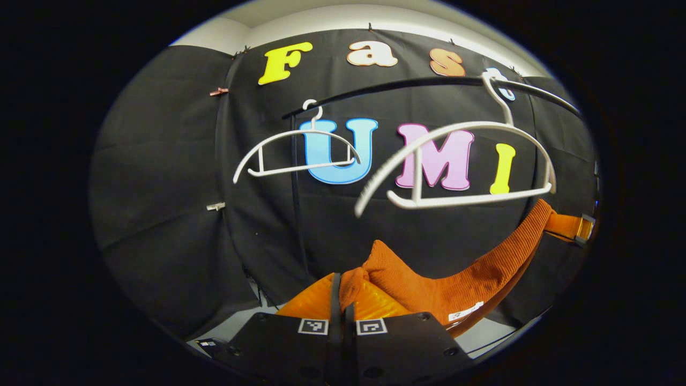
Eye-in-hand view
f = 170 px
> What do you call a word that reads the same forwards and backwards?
A palindrome
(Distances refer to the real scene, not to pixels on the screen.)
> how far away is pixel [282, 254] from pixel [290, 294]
0.446 m
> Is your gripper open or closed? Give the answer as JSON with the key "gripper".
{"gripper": "closed"}
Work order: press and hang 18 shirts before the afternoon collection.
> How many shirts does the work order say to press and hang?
18 shirts
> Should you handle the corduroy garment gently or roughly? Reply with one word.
Gently
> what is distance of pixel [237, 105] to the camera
0.675 m
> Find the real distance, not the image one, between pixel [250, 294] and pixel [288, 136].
1.287 m
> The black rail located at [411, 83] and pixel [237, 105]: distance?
0.902 m
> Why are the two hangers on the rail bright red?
They aren't red; both hangers are white.
